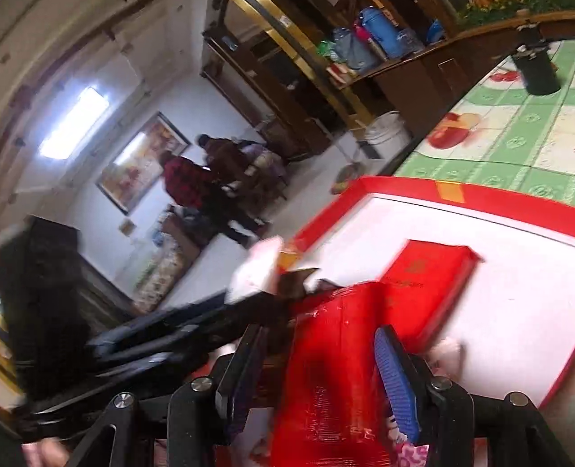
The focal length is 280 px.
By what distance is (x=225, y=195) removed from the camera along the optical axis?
2784 millimetres

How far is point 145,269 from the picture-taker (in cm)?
458.4

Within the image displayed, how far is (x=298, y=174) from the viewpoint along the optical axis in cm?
384.6

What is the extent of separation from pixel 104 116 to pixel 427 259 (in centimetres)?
488.9

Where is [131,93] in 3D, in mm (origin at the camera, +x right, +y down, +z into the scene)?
(-2643, -2366, 3654)

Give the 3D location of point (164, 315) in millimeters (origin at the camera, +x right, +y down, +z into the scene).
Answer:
(-86, 54, 170)

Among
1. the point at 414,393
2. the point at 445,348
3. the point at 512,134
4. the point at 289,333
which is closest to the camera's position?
the point at 414,393

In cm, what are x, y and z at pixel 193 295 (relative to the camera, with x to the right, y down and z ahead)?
(-121.2, 75.9, 332.7)

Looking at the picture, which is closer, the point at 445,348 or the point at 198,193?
the point at 445,348

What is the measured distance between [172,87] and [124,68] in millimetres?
1643

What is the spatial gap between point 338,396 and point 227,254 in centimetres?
345.6

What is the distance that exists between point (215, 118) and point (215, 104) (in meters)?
0.306

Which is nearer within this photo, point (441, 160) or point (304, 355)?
point (304, 355)

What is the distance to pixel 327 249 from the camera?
290 mm

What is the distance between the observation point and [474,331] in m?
0.119

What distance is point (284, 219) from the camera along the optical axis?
2.872 metres

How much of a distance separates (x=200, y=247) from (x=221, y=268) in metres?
1.481

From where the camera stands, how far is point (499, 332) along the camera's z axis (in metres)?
0.107

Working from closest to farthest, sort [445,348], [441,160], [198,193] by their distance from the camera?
[445,348]
[441,160]
[198,193]

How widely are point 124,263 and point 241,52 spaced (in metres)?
3.975

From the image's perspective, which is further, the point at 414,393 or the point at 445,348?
the point at 445,348

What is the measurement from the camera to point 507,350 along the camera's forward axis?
3.82 inches

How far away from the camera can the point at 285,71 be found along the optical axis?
145.75 inches
